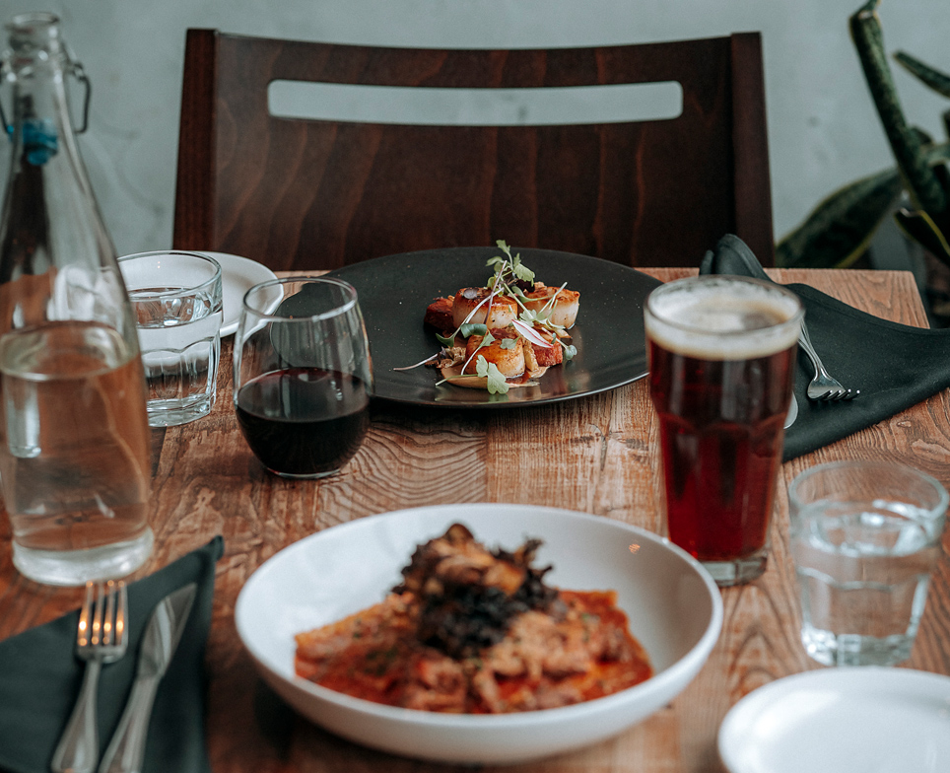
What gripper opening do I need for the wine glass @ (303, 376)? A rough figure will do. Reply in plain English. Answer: Measured across, the wine glass @ (303, 376) comes to 78 millimetres.
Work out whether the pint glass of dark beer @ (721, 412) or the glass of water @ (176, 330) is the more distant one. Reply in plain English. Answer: Comparing the pint glass of dark beer @ (721, 412) with the glass of water @ (176, 330), the object at greater depth is the glass of water.
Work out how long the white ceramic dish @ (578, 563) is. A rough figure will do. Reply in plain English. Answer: At full length, the white ceramic dish @ (578, 563) measures close to 236 millimetres.
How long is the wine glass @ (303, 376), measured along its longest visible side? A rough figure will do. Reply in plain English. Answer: Along its longest axis, the wine glass @ (303, 376) measures 115 millimetres.
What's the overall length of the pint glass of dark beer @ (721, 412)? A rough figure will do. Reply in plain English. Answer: The actual length of the pint glass of dark beer @ (721, 412) is close to 159 millimetres.
